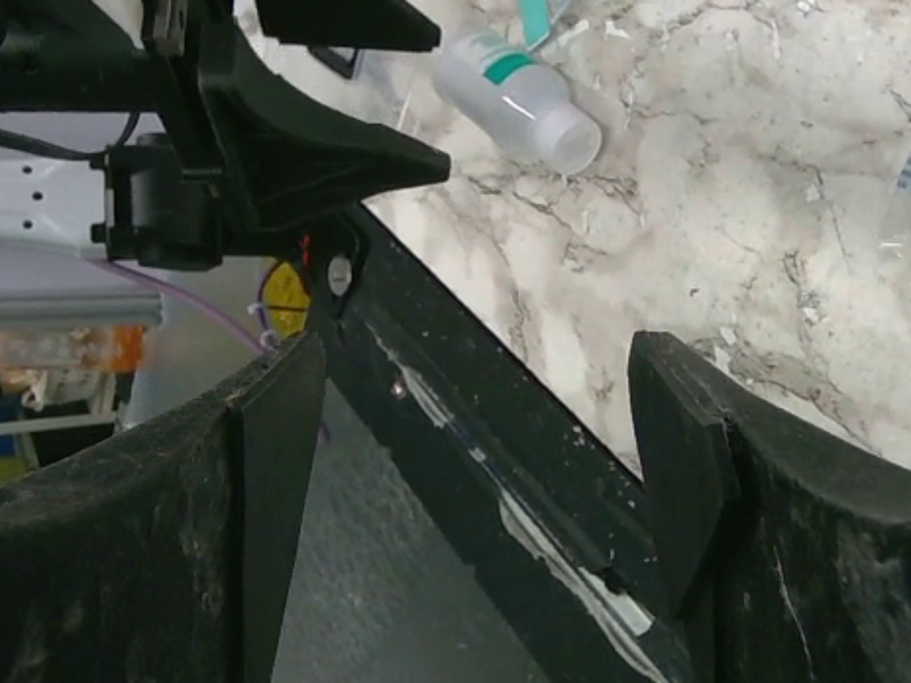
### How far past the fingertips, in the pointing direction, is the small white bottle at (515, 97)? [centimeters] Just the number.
20.3

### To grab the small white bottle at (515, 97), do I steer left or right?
right

